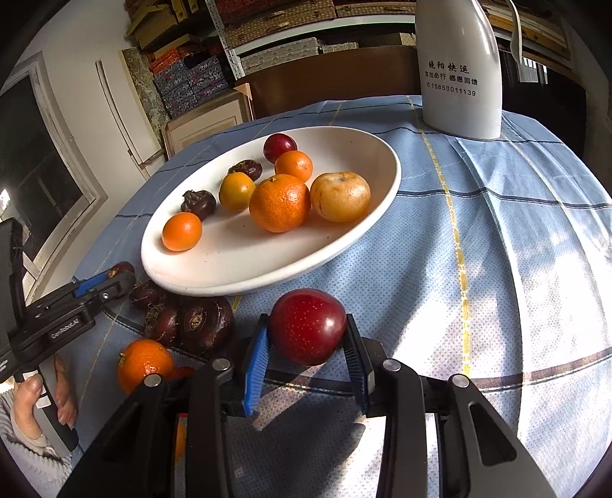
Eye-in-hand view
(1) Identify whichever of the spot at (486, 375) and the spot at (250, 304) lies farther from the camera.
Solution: The spot at (250, 304).
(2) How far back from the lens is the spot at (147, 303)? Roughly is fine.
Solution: 15 cm.
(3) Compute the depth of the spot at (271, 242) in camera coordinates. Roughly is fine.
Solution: 18 cm.
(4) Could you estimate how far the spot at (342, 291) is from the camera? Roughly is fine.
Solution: 15 cm.
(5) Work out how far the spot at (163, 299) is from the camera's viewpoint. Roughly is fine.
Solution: 15 cm.
